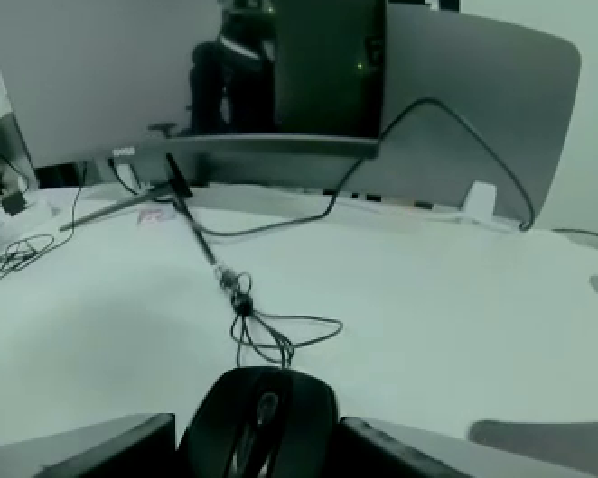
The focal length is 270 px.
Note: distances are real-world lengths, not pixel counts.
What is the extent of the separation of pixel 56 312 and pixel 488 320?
43.0 centimetres

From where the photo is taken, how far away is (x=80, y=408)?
13.8 cm

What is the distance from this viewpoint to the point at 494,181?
1.106 ft

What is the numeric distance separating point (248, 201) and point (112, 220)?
0.230 meters

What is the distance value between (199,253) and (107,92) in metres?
0.245

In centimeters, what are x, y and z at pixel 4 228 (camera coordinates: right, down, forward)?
(-61.0, -5.4, 38.8)

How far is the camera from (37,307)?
0.740ft

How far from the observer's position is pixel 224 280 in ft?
0.833

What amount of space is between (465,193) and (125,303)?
43.7 centimetres

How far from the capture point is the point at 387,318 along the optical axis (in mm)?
218

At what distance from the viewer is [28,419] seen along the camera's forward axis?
0.121 m

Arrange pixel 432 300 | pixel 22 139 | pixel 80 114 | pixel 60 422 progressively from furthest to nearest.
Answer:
pixel 22 139 > pixel 80 114 > pixel 432 300 > pixel 60 422

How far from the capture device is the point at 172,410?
14.8cm

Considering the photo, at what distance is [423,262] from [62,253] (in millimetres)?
487

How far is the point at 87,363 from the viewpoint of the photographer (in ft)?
0.565

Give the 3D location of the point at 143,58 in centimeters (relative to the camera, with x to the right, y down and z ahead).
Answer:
(-16.1, -20.8, 25.5)

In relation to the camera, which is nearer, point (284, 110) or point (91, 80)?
point (284, 110)

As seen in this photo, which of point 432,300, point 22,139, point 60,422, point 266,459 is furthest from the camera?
point 22,139

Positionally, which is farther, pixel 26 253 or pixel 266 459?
pixel 26 253

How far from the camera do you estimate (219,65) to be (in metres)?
0.242

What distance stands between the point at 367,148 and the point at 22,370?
377 mm

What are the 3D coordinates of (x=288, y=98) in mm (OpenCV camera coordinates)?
(-7, -127, 242)

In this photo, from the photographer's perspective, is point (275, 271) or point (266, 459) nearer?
point (266, 459)
